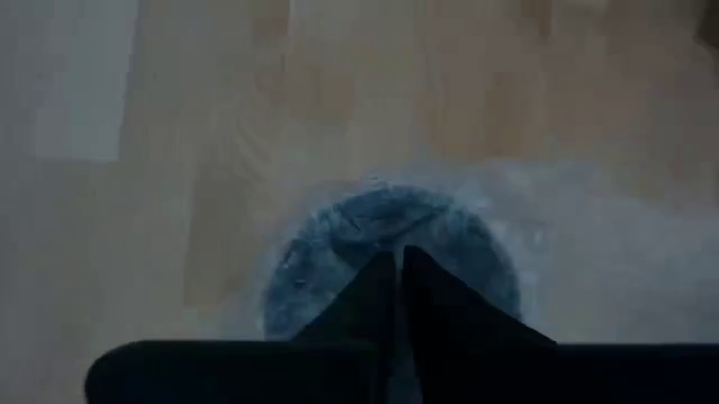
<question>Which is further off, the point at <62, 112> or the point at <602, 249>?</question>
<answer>point at <602, 249></answer>
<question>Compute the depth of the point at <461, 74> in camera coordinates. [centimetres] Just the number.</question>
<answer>23.4</answer>
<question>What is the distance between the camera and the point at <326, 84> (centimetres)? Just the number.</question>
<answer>22.1</answer>
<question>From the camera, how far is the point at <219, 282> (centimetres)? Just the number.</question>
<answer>20.2</answer>
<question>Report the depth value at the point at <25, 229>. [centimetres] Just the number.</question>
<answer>19.0</answer>
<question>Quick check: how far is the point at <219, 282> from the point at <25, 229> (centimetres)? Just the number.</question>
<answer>10.4</answer>
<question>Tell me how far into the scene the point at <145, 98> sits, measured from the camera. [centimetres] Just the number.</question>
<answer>20.5</answer>
